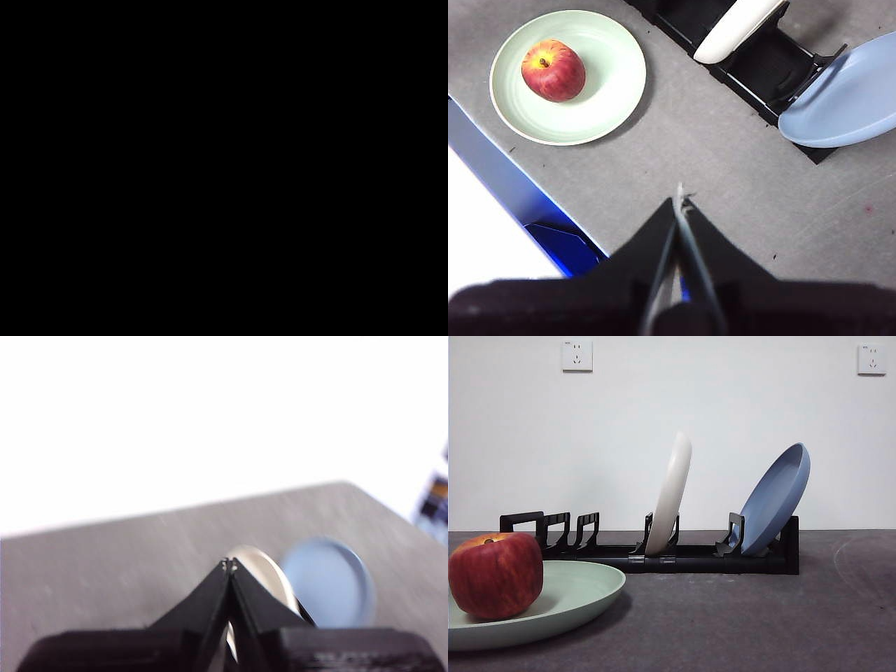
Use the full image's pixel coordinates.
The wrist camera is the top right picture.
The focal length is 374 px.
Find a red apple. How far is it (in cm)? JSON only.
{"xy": [554, 70], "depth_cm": 44.3}
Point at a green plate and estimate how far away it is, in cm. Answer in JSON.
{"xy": [606, 77], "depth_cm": 51.5}
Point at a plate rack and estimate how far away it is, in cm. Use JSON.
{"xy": [688, 6], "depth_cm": 55.6}
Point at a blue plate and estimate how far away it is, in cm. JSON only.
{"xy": [872, 89], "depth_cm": 43.1}
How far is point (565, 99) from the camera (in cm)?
47.5
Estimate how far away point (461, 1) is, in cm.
55.2
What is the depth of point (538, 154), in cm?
47.6
